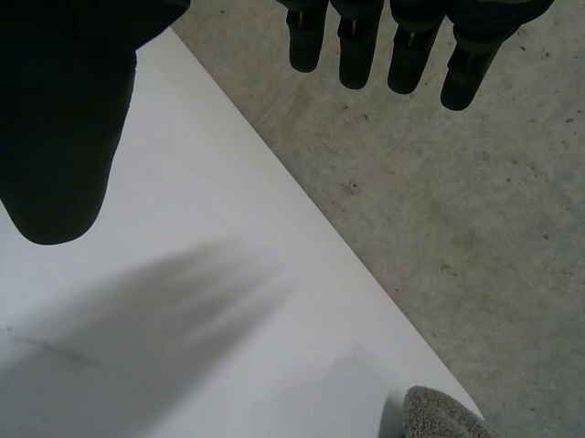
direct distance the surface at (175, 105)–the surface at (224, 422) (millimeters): 409
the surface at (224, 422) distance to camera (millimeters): 238
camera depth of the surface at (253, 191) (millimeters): 500
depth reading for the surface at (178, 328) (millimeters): 258
